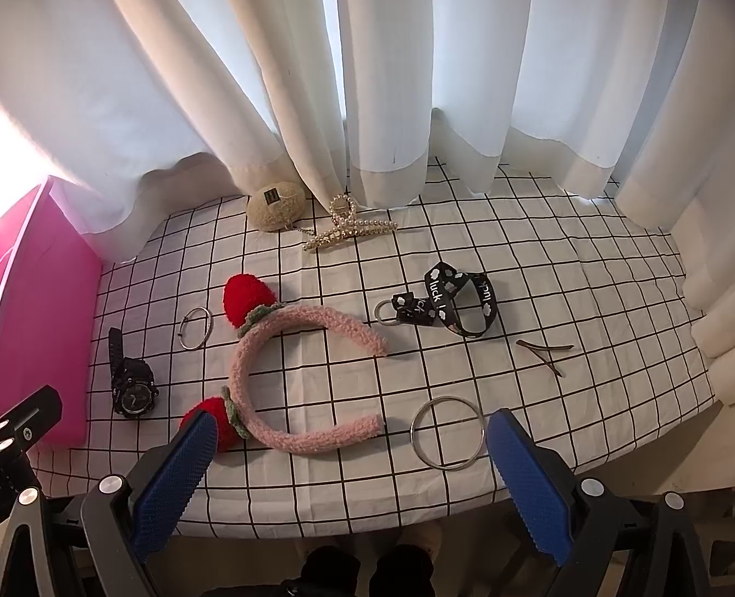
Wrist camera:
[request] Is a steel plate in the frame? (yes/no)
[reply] No.
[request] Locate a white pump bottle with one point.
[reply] I can't answer that: there isn't a white pump bottle in the photo.
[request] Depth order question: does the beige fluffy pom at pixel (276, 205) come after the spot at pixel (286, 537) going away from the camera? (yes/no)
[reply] Yes.
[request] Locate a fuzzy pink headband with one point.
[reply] (241, 374)
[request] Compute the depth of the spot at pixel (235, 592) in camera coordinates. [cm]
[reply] 20.1 cm.
